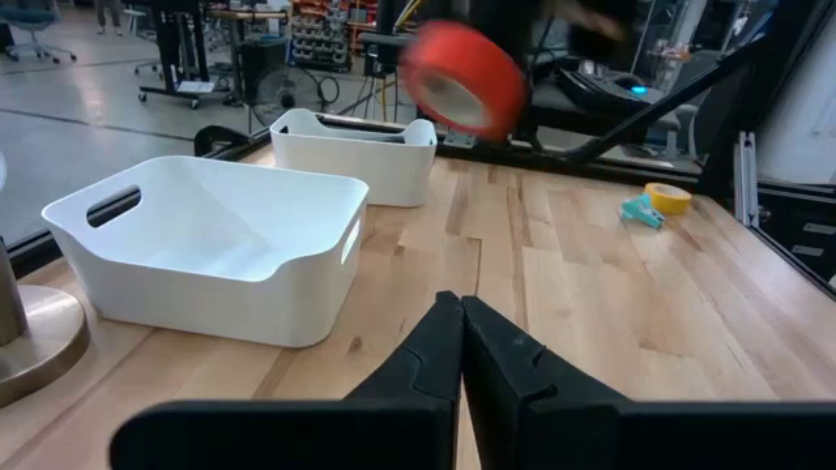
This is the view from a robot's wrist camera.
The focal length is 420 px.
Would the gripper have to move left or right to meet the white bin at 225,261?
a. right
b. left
b
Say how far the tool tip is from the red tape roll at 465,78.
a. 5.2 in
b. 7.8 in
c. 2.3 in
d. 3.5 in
a
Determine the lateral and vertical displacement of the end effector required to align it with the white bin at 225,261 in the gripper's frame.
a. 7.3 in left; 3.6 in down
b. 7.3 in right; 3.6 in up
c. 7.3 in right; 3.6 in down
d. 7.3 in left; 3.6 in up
a
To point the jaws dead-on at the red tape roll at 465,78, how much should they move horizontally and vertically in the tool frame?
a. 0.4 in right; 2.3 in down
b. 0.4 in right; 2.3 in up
b
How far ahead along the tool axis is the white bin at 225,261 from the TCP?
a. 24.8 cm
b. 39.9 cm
a
